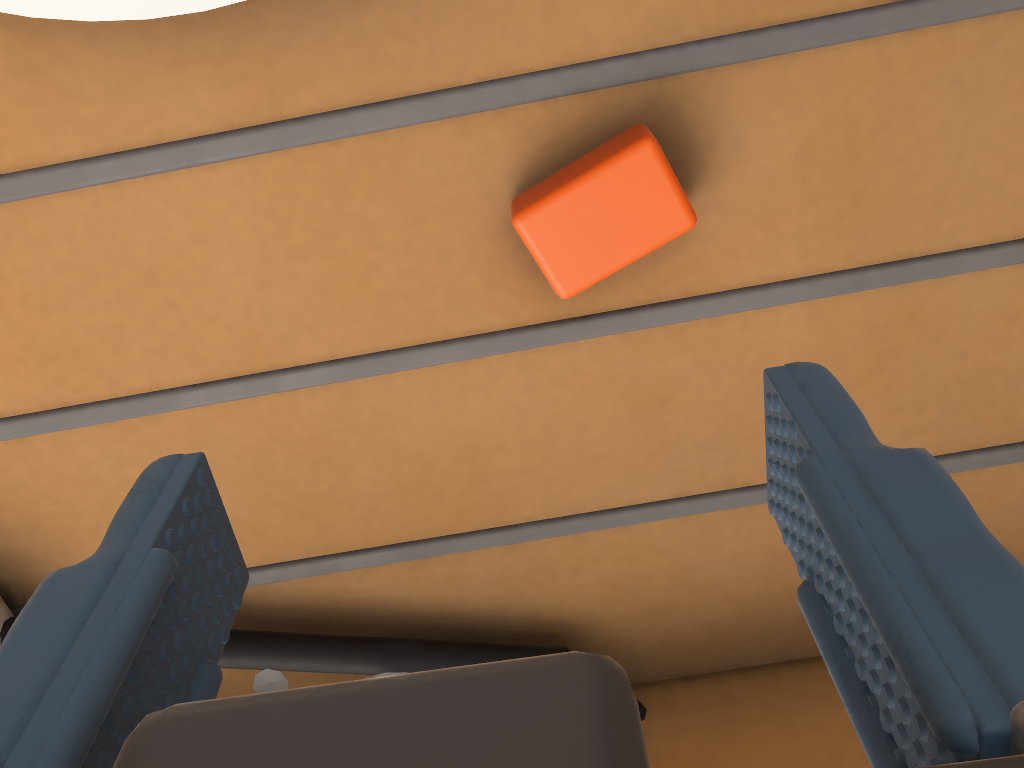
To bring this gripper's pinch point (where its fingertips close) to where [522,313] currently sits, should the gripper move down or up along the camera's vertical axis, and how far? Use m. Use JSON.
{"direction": "up", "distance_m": 0.038}

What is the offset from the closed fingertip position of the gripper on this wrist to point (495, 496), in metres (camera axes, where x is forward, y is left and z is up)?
(0.156, 0.002, -0.023)

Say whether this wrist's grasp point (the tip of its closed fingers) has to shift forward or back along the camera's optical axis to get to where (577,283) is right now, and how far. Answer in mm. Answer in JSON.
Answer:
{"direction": "forward", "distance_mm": 99}

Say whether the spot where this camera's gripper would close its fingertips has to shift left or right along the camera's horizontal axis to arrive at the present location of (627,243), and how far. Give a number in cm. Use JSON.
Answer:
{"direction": "right", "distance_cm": 3.6}

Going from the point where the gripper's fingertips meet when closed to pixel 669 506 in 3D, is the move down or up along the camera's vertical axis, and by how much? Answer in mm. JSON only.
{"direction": "down", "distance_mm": 27}

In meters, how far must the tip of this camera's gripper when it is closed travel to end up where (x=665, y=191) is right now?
0.120

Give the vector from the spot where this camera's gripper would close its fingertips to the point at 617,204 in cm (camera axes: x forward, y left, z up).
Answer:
(8.8, -3.2, 6.5)

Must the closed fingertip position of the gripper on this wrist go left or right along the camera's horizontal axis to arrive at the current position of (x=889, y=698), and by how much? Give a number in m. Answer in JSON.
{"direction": "right", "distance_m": 0.048}

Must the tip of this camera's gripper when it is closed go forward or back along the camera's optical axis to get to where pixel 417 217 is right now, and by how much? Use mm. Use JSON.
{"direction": "forward", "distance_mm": 109}

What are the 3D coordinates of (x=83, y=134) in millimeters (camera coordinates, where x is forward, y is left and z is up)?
(253, 120, 70)

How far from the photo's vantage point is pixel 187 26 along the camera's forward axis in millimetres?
240

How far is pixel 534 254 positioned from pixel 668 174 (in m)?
0.042

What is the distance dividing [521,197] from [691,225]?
4.9 cm

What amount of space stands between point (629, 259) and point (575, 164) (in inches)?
1.21

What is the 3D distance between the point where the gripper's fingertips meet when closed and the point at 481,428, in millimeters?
143

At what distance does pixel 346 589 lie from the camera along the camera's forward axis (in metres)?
0.331

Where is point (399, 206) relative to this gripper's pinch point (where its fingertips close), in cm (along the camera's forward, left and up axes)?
(10.7, 3.0, 6.9)

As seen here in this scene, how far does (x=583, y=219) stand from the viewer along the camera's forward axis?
24.7 centimetres

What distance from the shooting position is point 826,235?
27.2 centimetres

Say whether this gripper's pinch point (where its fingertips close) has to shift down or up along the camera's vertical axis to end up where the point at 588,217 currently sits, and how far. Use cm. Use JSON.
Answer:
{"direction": "up", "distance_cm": 6.2}
